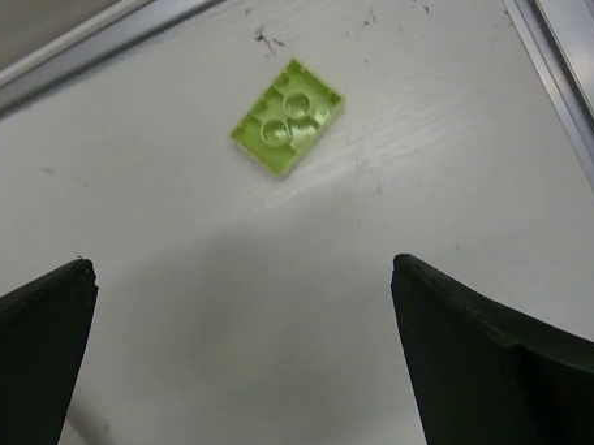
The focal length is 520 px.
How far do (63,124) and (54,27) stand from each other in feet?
0.182

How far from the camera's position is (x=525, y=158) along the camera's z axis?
25.1 centimetres

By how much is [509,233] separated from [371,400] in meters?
0.104

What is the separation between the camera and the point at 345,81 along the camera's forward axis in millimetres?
255

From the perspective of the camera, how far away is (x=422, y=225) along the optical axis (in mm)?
254

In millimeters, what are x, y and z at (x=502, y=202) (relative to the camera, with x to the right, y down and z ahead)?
(97, -10, 252)

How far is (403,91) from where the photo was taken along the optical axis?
0.832 feet

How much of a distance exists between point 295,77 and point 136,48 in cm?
9.2

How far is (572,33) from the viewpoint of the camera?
260 mm

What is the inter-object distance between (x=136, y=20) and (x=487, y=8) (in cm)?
18.0

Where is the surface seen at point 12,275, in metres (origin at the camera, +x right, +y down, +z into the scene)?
(-0.152, 0.028, 0.264)

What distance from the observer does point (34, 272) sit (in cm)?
26.4

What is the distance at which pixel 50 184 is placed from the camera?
0.862 feet

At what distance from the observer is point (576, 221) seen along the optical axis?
0.821 ft

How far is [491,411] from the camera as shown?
0.089 meters

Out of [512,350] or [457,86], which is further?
[457,86]

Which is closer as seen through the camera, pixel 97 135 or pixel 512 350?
pixel 512 350

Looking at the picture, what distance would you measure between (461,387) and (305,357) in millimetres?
162

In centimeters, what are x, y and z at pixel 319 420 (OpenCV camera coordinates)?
(1.1, 9.7, 25.7)

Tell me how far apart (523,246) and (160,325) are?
18.1 cm

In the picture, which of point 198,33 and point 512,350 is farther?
point 198,33
